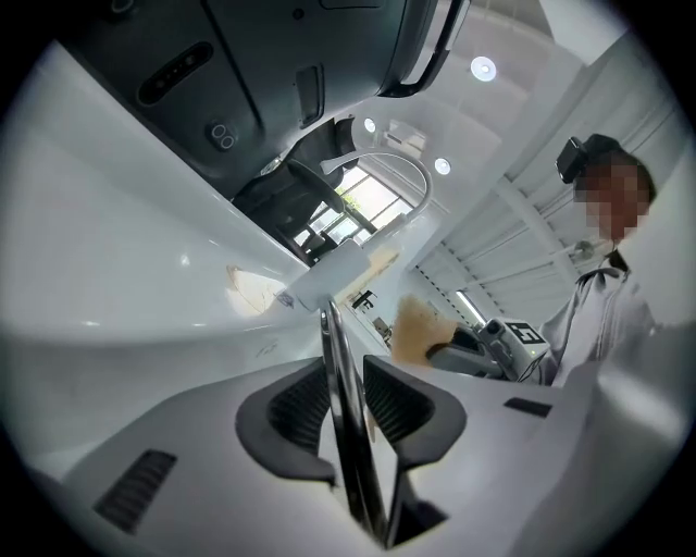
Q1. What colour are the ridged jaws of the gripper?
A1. Black

Q2. Compare the depth of the surface at (467, 361) and the surface at (384, 368); which is closer to the camera? Answer in a sentence.
A2. The surface at (384, 368) is closest.

Q3. How far away does the spot at (413, 325) sit from the point where this was shot? Round it. Tell me briefly.
A3. 15 cm or so.

Q4. In terms of depth, which comes first from the camera: the surface at (497, 214) or the surface at (237, 329)? Answer in a sentence.
A4. The nearer one is the surface at (237, 329).

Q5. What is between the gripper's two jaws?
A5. A long, shiny metal object is between the jaws.

Q6. Compute the depth of the surface at (323, 146) in camera coordinates. Round it. Answer in a sentence.
A6. That's 71 cm.

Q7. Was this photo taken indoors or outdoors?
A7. Indoors

